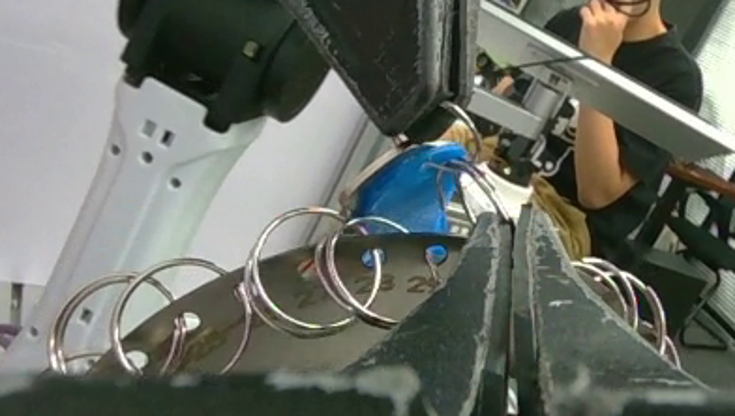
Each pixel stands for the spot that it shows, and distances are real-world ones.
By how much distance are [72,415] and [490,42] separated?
94.9cm

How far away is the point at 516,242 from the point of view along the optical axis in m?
0.122

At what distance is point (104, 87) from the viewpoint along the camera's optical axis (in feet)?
2.424

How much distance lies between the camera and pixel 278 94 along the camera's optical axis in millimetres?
400

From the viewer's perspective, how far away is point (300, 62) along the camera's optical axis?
39.7cm

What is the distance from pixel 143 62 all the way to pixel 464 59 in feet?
0.999

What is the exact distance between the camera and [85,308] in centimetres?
45.6

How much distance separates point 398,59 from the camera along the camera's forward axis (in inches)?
5.11

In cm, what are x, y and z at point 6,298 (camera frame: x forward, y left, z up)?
(79.5, 31.0, -7.7)

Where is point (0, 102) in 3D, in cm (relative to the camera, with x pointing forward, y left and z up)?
(72.2, 29.3, 8.9)

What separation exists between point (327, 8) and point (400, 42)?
0.017 meters

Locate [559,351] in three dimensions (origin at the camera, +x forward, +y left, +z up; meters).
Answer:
(0.082, -0.020, -0.015)

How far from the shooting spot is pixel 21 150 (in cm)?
74.8

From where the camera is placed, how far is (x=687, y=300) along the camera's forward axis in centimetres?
336.2

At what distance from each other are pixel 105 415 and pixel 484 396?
0.042 metres

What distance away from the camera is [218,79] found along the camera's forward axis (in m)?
0.407

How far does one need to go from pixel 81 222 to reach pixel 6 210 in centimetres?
36.0
